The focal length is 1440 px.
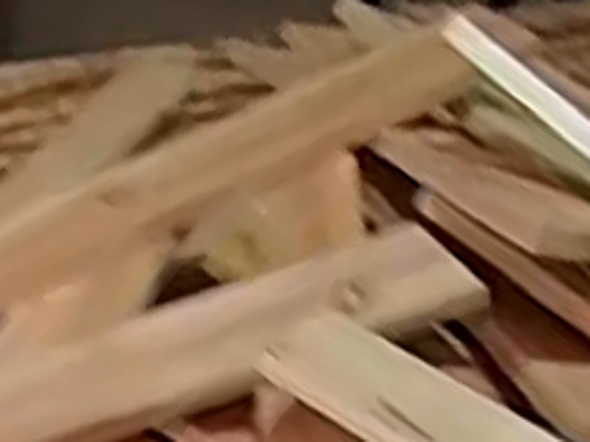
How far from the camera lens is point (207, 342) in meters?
0.70

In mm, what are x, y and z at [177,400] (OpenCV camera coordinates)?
(-56, 85, 684)

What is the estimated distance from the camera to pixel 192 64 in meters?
1.34

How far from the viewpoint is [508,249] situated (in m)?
0.74

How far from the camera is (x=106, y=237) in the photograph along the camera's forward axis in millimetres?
804

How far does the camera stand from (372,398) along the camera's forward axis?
0.61 metres

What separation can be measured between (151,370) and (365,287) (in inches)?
4.72

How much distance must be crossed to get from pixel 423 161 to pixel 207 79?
1.666ft

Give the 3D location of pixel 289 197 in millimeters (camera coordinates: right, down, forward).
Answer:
(-3, -13, 820)

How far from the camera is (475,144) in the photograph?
87.2 centimetres

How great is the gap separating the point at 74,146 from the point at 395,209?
353mm

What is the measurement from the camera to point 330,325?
0.67 m

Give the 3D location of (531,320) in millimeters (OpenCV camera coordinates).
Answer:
(119, 50, 751)

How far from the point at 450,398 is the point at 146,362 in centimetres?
15.7

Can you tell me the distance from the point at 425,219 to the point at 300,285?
4.28 inches

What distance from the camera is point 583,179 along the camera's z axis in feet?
2.61

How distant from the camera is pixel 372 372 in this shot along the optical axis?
24.76 inches
